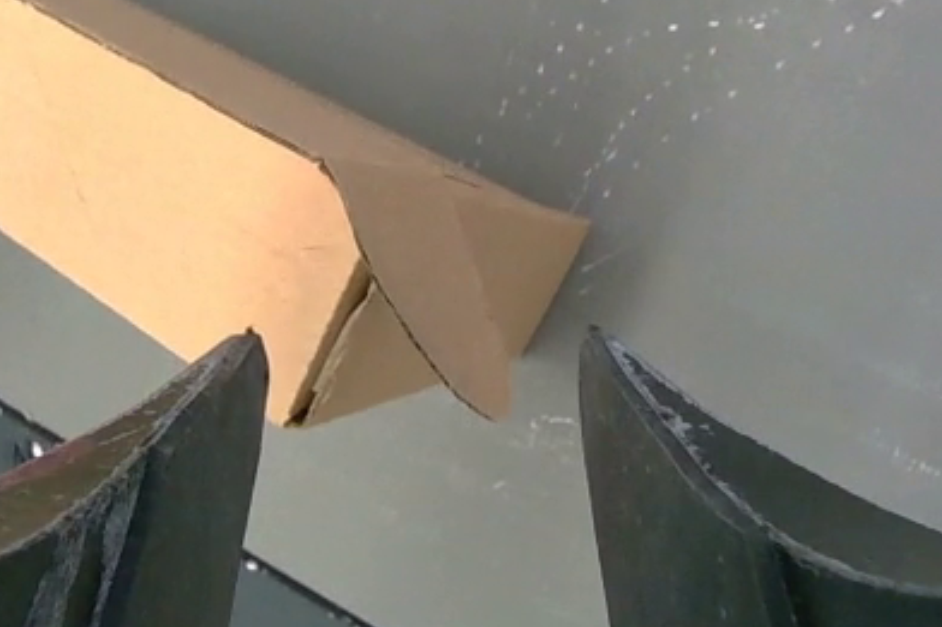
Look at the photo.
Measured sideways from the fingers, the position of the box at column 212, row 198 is 4.8 cm to the left.
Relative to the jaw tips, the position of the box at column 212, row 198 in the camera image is higher.
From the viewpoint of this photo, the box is 21.1 cm away.
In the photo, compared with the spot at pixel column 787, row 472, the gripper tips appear higher.
